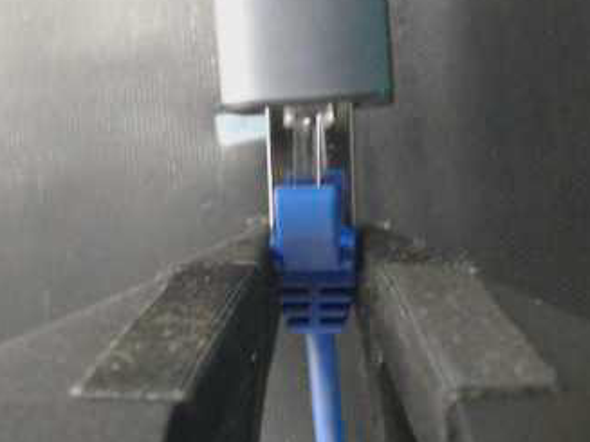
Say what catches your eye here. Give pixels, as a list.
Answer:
- plug (314, 145)

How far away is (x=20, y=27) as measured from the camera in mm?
242

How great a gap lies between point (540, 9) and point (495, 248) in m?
0.047

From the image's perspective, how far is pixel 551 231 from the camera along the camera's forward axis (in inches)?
8.48

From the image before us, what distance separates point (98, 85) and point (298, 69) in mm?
90

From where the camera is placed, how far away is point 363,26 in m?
0.156

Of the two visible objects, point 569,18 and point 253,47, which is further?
point 569,18

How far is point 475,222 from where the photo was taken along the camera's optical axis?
0.716 ft

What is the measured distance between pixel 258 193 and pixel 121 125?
0.032 m

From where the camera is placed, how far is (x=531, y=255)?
0.215m

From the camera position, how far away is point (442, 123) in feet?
0.730

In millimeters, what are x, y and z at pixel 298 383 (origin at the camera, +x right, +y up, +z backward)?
(1, -30, -219)

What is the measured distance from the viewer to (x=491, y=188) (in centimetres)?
21.9

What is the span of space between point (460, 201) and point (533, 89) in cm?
2.5

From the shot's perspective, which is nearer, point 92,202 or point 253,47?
point 253,47

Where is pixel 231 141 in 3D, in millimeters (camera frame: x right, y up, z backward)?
(-12, 16, -229)

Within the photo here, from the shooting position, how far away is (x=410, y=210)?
221 mm
